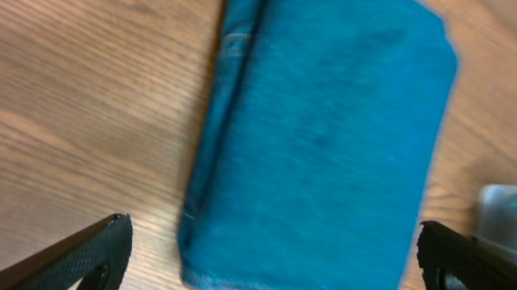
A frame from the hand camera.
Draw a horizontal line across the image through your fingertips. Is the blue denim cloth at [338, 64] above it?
Yes.
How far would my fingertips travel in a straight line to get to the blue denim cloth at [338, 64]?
Around 0.174 meters, I'd say.
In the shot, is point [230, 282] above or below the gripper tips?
Point [230, 282] appears below the gripper tips in the shot.
